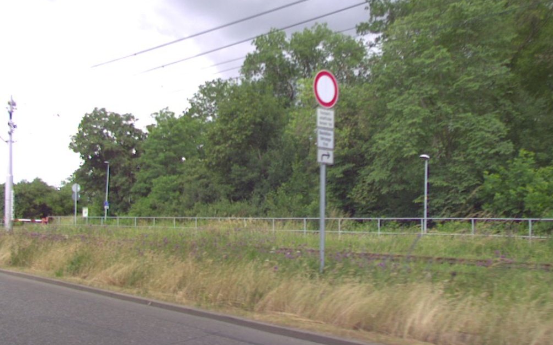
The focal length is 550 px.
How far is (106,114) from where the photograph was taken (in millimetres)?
50899

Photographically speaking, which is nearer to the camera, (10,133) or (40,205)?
(10,133)

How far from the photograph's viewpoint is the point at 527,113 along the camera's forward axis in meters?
28.3

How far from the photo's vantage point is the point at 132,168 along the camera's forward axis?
158ft

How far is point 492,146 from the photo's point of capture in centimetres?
3025

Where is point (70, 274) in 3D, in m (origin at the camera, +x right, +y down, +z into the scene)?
(-4.29, 2.06, 11.19)

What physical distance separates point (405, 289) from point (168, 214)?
1423 inches

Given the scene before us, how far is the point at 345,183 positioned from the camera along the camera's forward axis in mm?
32459

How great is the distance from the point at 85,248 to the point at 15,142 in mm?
22345

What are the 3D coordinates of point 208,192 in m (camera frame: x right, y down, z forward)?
(-5.54, 1.58, 44.55)

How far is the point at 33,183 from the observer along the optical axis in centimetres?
6662

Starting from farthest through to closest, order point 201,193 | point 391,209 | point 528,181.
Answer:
point 201,193
point 391,209
point 528,181

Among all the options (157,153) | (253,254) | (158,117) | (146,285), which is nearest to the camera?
(146,285)

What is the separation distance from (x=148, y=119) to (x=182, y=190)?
11.4m

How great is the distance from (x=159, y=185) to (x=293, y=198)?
14.3 m

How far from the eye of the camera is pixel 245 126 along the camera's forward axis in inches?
1522

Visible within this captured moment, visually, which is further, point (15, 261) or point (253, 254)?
point (15, 261)

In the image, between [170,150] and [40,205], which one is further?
[40,205]

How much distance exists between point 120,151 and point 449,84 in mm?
32817

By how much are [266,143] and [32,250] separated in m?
28.9

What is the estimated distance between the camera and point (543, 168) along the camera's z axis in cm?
2736

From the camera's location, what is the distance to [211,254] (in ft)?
32.3

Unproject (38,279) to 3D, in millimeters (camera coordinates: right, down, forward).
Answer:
(-4741, 2057, 10629)
